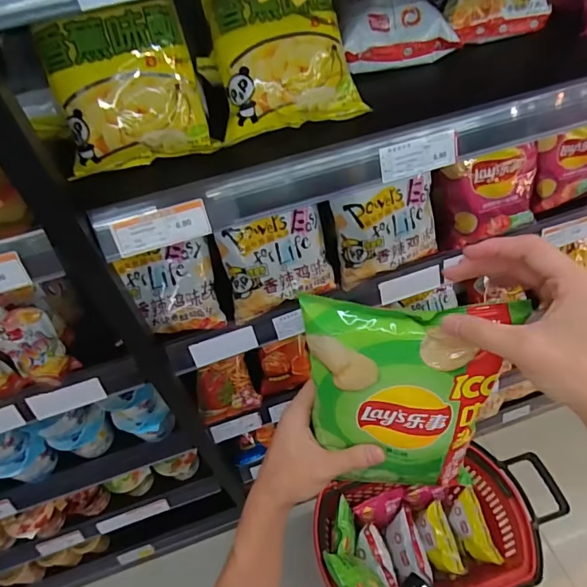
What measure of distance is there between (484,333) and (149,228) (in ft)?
1.09

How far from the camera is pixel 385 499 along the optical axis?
1.12 m

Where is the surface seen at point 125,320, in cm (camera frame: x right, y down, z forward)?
(-19.8, 3.2, 54.8)

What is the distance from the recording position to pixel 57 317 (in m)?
0.64

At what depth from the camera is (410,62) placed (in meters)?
0.60

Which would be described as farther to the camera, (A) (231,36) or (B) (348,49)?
(B) (348,49)

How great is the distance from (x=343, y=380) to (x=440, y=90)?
484 millimetres

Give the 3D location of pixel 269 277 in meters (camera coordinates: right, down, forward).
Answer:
(-0.032, -0.021, 0.628)

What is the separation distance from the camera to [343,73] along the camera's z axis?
52.2 cm

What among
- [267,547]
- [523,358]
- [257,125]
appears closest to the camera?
[523,358]

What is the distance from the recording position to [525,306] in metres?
0.35

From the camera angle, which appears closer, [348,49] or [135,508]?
[348,49]

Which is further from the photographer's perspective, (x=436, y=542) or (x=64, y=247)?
(x=436, y=542)

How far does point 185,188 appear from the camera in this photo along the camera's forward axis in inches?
23.54

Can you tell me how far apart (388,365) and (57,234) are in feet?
1.06

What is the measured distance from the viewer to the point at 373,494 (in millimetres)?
1127

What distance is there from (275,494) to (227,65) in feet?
1.45

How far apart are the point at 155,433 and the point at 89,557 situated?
0.67m

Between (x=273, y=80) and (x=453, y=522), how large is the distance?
3.598 ft

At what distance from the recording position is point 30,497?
32.99 inches

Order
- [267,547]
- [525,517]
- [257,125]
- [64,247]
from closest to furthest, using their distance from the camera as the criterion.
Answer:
[267,547] < [64,247] < [257,125] < [525,517]

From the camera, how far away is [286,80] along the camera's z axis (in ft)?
1.64

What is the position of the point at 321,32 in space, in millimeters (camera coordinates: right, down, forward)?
(31, -282, 500)
